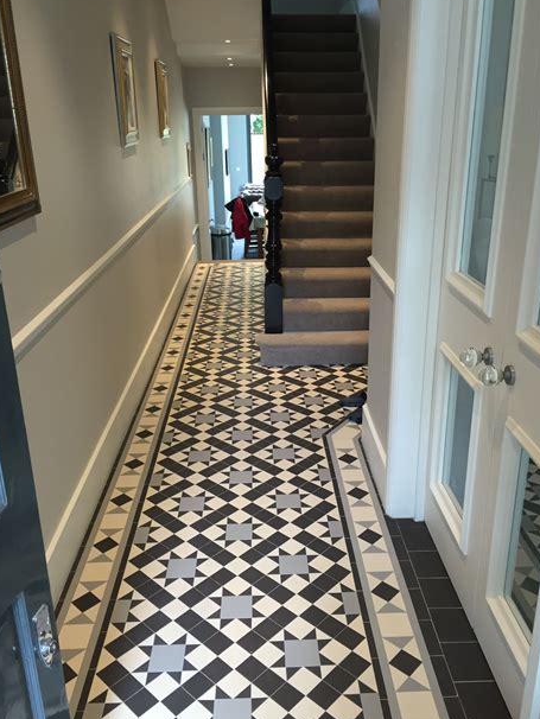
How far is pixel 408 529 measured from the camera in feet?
7.96

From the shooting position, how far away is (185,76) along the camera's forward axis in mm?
7295

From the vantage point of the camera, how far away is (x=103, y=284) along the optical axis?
115 inches

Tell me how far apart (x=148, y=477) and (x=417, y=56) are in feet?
6.61

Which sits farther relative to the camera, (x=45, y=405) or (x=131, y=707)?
(x=45, y=405)

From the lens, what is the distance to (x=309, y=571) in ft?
7.33

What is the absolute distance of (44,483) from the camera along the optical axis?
207 cm

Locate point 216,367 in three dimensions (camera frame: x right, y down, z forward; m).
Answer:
(-0.36, 0.05, 4.18)

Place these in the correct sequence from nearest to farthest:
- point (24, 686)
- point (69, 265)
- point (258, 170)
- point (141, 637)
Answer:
point (24, 686) < point (141, 637) < point (69, 265) < point (258, 170)

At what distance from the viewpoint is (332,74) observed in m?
5.60

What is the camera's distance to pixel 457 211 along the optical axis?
2.01 m

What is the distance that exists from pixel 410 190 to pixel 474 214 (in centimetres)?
24

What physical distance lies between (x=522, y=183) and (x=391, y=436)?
1185 mm

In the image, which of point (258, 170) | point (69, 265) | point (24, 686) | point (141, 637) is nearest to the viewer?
point (24, 686)

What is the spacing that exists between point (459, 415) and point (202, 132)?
6.72 m

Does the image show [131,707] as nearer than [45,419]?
Yes

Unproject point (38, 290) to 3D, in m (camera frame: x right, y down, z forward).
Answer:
(-0.75, -0.22, 2.02)

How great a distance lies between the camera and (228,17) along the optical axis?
18.6 feet

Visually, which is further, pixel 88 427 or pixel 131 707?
pixel 88 427

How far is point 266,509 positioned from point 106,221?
1543mm

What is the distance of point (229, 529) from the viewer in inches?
97.4

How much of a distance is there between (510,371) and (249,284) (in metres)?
4.89

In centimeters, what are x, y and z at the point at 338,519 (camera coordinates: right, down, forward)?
(28, 64, 253)
